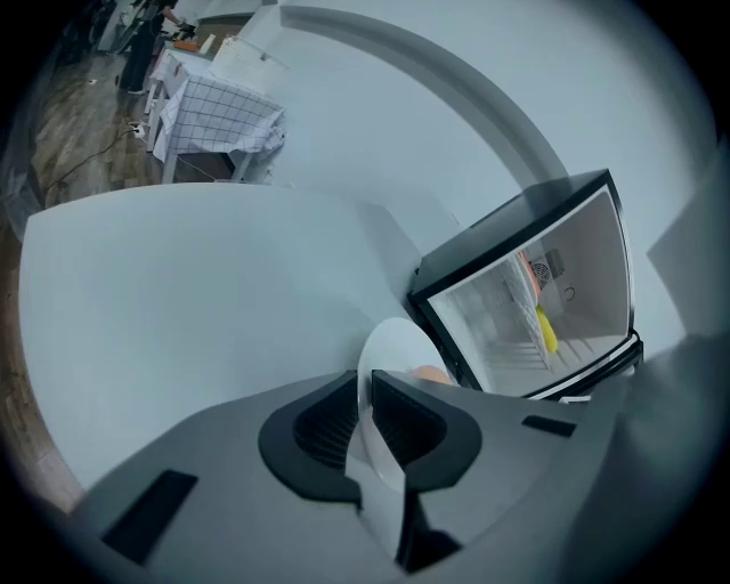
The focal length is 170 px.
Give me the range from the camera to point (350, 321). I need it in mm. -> 223 millimeters
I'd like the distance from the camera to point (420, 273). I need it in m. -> 0.431 meters
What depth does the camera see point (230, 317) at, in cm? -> 11.5 centimeters
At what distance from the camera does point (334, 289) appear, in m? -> 0.231 meters
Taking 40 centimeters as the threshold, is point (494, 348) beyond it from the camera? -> Yes
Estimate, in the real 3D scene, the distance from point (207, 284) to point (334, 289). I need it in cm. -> 14.9 centimeters
